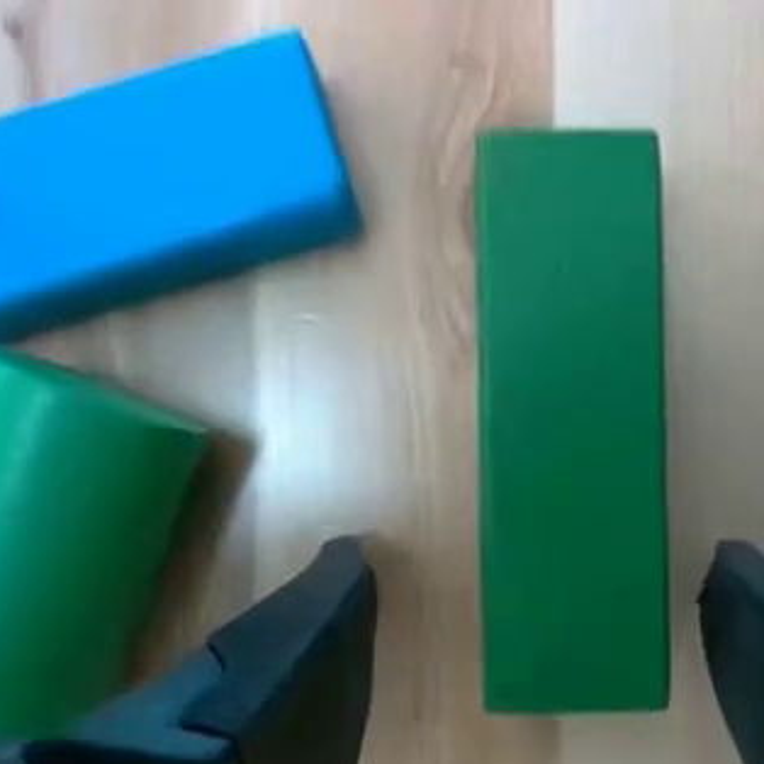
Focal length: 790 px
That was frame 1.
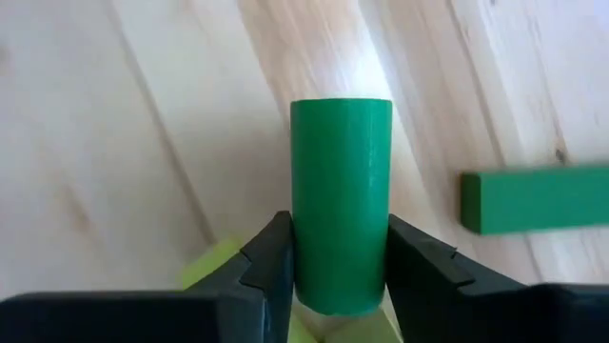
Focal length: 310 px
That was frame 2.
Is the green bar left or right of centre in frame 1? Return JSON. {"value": "left"}
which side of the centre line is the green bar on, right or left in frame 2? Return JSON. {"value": "right"}
